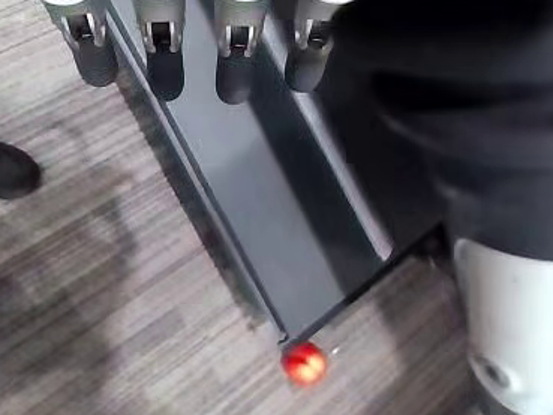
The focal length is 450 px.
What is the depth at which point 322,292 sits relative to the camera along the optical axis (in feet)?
1.85

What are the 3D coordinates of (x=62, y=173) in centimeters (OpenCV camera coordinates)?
(-26.2, -4.3, 53.4)

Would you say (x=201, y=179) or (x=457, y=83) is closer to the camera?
(x=457, y=83)

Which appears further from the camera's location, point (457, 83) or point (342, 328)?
point (342, 328)

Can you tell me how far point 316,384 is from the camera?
0.72m

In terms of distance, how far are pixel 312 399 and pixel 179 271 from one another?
0.29 meters

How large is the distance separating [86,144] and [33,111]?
7.1 cm

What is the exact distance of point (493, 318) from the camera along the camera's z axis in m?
0.10

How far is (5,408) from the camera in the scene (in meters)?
0.52

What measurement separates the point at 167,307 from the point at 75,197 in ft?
0.62

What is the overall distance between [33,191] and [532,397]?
1.771 ft

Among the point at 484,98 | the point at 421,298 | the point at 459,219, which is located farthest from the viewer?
the point at 421,298

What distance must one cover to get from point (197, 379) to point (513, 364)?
1.895 ft

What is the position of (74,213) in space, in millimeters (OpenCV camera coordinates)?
(-251, 7, 544)

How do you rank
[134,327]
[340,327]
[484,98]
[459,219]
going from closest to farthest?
[484,98] < [459,219] < [134,327] < [340,327]

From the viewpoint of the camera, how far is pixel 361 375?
758 mm

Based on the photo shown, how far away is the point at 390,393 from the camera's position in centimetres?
78.5

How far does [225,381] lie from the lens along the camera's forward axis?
2.127 feet

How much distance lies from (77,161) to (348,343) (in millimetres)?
492

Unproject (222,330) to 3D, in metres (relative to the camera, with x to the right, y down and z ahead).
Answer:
(-0.076, 0.173, 0.644)

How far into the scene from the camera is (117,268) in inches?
22.54

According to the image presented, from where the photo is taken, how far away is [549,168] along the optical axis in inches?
2.81

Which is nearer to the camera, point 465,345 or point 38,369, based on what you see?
point 38,369
